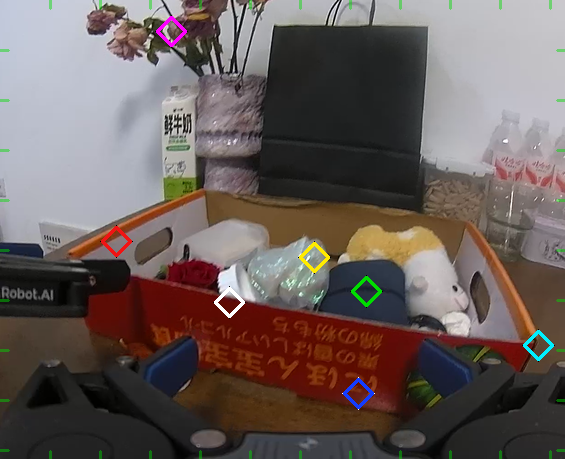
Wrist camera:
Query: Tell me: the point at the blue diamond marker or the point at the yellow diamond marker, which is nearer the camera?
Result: The point at the blue diamond marker.
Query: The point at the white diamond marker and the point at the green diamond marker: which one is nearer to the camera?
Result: The point at the white diamond marker.
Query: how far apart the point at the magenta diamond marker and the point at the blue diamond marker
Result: About 67.3 cm.
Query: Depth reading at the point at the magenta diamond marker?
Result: About 56.0 cm.
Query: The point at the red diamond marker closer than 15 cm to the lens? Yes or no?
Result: No.
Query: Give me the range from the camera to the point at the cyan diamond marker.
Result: About 23.4 cm.
